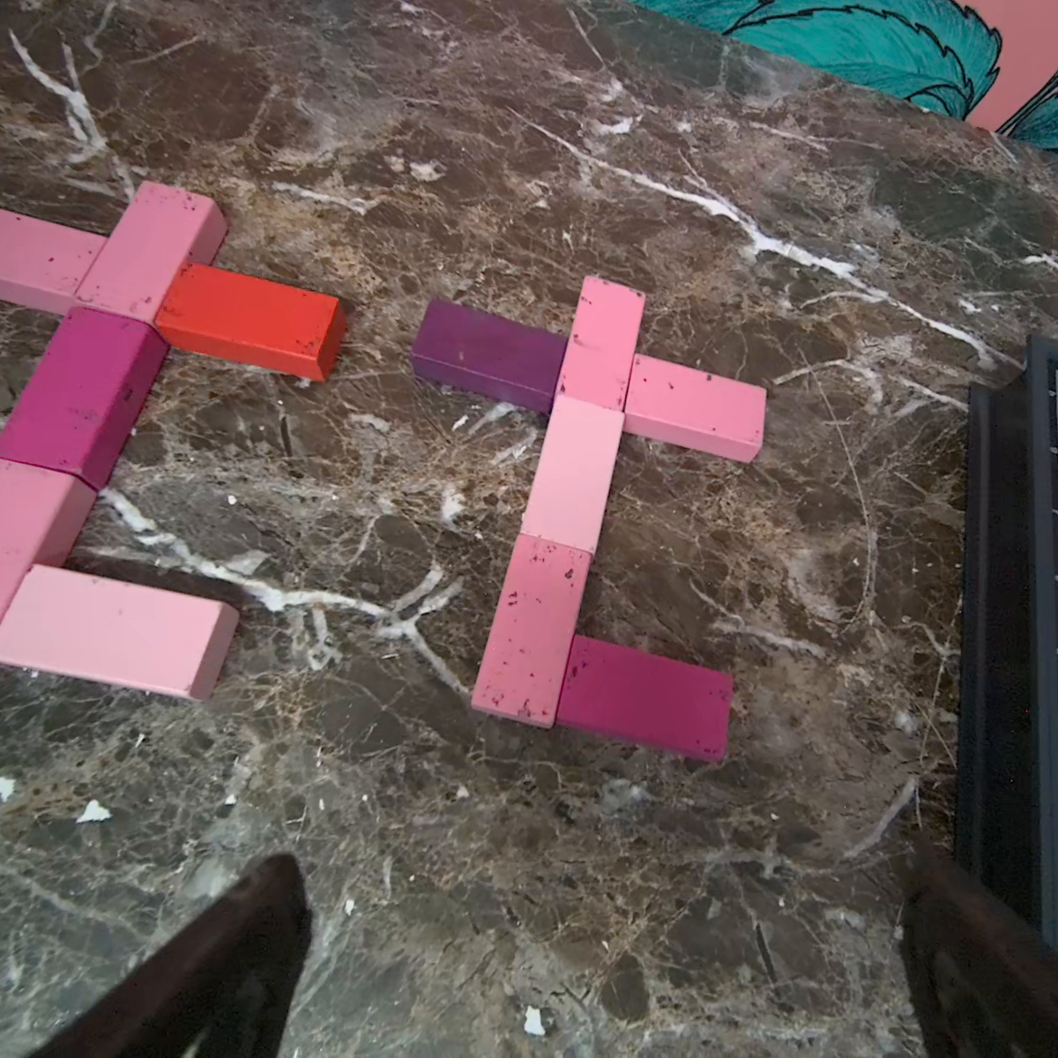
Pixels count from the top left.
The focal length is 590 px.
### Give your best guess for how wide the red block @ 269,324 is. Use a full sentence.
A gripper closing on the red block @ 269,324 needs an opening of about 32 mm.

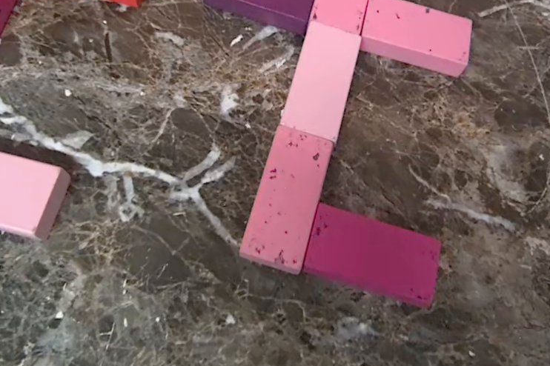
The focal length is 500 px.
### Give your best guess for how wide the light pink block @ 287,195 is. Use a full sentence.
A gripper closing on the light pink block @ 287,195 needs an opening of about 28 mm.

